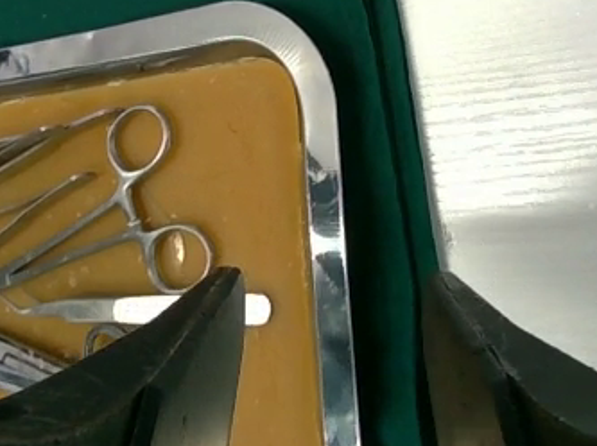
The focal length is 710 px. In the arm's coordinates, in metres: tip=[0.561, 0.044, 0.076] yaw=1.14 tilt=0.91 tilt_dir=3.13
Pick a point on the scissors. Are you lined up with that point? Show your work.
Scissors: at (20, 269)
Going straight down, the gripper lands at: (418, 240)
Offset right in the image ~ -0.164 m
Offset up in the image ~ -0.022 m
Image right, in the arm's axes = (cos(yaw), sin(yaw)) = (cos(1.14), sin(1.14)) = (0.418, 0.909)
Image up, in the arm's axes = (-sin(yaw), cos(yaw)) = (-0.909, 0.418)
Move = offset right * image right + offset up * image up = -0.164 * (0.418, 0.909) + (-0.022) * (-0.909, 0.418) = (-0.049, -0.158) m
Target = tip + move = (0.561, 0.044) + (-0.049, -0.158) = (0.512, -0.114) m
Length of the move = sqrt((-0.049)**2 + (-0.158)**2) = 0.165 m
Lined up (within 0.02 m)? 0.165 >= 0.02, so no
